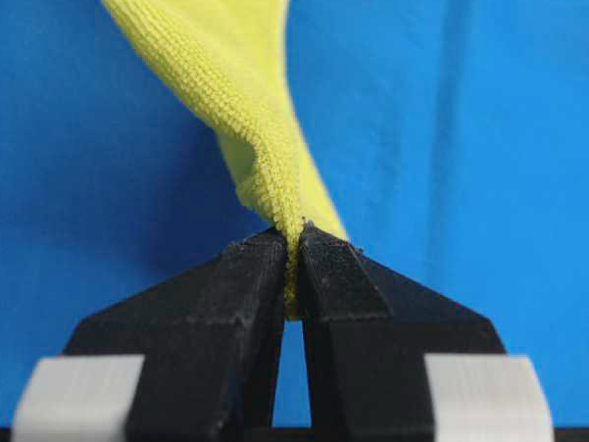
What is the distance between the camera and pixel (193, 293)?
Answer:
10.5 cm
Can you tell how far pixel (154, 171) is from the camera?
Answer:
32.1 cm
how far between pixel (574, 184) and pixel (79, 231)
Answer:
28.1 cm
Judging from the image, how far is pixel (193, 293) from pixel (399, 92)?
Answer:
27.3 cm
